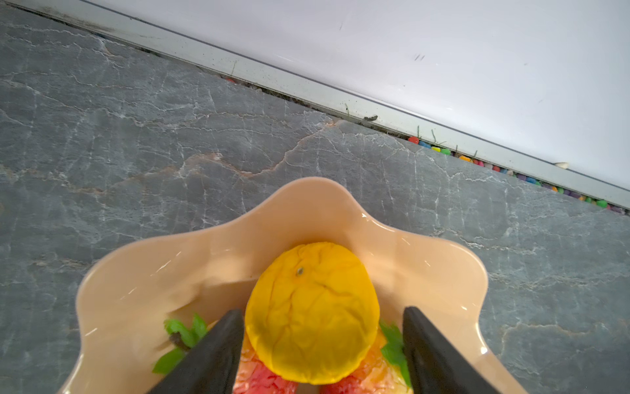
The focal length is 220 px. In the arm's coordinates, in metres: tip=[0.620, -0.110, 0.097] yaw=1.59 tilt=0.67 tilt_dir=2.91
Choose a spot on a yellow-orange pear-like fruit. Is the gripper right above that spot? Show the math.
Yellow-orange pear-like fruit: pixel (307, 279)
Spot straight below the gripper: (315, 320)
Gap right in the image ≈ -0.002 m
Gap up in the image ≈ 0.015 m
Image right, in the arm's axes = (cos(yaw), sin(yaw)) = (cos(1.59), sin(1.59)) = (-0.019, 1.000)
Image up, in the arm's axes = (-sin(yaw), cos(yaw)) = (-1.000, -0.019)
Move = gap right * image right + gap up * image up = -0.002 * (-0.019, 1.000) + 0.015 * (-1.000, -0.019) = (-0.015, -0.002) m
Target = tip + move = (0.620, -0.110) + (-0.015, -0.002) = (0.605, -0.112) m
Length of the move = sqrt((-0.015)^2 + (-0.002)^2) = 0.015 m
Lined up (within 0.02 m)? 0.015 < 0.02, so yes
